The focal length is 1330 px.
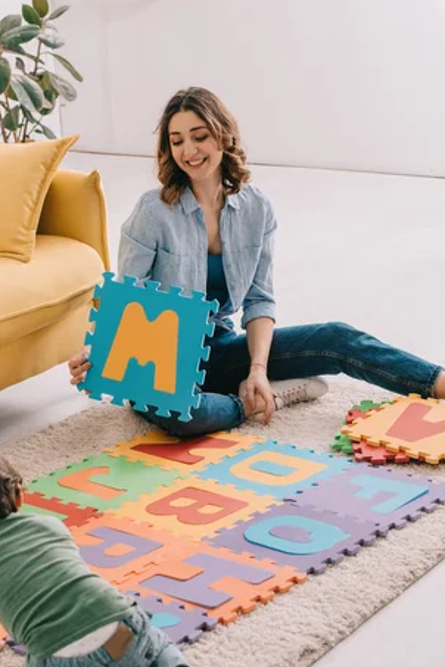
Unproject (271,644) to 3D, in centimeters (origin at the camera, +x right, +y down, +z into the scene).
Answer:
(8, 52, 219)

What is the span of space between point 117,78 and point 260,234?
405 cm

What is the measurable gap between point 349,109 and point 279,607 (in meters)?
4.55

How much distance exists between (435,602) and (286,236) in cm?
298

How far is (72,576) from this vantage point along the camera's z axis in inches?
77.9

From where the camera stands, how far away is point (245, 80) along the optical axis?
679cm

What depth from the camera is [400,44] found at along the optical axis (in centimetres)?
636

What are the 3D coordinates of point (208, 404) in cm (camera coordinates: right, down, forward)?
(-3, 17, 310)

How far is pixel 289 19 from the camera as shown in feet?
21.7

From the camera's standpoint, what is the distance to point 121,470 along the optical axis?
2.94 metres

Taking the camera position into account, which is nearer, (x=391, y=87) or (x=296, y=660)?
(x=296, y=660)

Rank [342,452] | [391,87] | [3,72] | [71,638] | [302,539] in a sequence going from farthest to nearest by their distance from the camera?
1. [391,87]
2. [3,72]
3. [342,452]
4. [302,539]
5. [71,638]

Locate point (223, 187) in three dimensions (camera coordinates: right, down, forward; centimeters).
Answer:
(0, -36, 329)

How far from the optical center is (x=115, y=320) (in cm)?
312

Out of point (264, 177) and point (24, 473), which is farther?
point (264, 177)

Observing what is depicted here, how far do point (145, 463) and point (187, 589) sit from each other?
0.65 metres

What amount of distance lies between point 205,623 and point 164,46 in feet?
16.8

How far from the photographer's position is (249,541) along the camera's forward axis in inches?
102

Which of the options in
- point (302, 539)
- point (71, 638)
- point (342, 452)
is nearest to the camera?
point (71, 638)

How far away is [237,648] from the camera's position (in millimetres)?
2181

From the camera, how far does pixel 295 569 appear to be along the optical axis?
2457mm

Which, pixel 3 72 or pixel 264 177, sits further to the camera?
pixel 264 177

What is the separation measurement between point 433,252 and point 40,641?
3.21 metres
